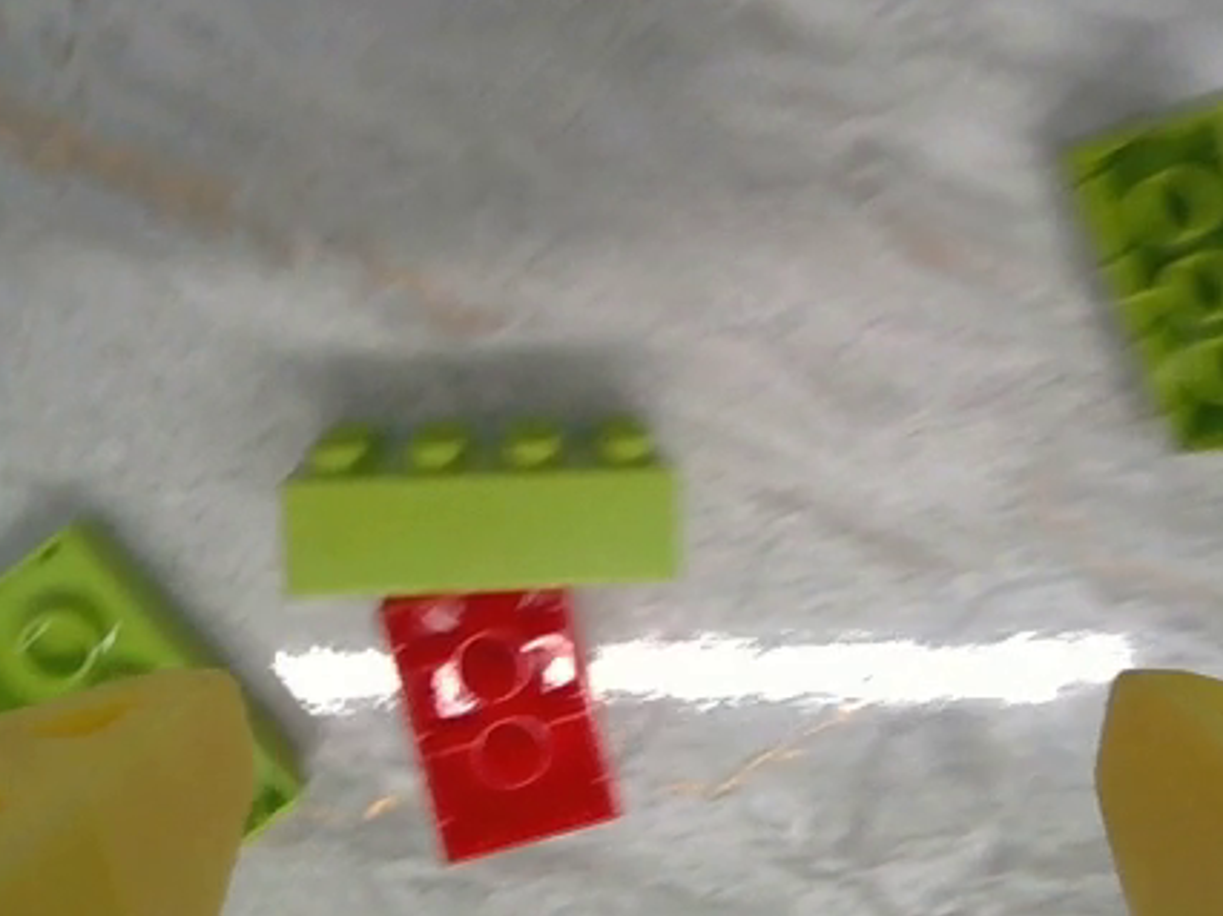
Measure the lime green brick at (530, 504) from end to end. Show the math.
Actual size ≈ 6.3 cm
Endpoints: (281, 512), (677, 500)
Size in pixels = √((677 − 281)² + (512 − 500)²) = 396 px
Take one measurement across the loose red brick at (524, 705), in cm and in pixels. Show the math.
Actual size ≈ 3.1 cm
Endpoints: (412, 734), (590, 689)
Size in pixels = √((590 − 412)² + (734 − 689)²) = 184 px
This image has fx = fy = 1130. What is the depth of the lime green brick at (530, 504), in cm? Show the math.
Depth = focal length × actual size / size in pixels = 1130 × 6.3 / 396 = 18.0 cm
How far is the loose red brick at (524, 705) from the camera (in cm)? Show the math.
Depth = focal length × actual size / size in pixels = 1130 × 3.1 / 184 = 19.0 cm
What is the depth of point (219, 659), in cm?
20.8
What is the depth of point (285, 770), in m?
0.202
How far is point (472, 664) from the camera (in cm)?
19.2
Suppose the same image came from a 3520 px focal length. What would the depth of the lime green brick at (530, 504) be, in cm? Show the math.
Depth = focal length × actual size / size in pixels = 3520 × 6.3 / 396 = 56.0 cm
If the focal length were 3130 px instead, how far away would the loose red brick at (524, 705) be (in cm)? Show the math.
Depth = focal length × actual size / size in pixels = 3130 × 3.1 / 184 = 52.7 cm
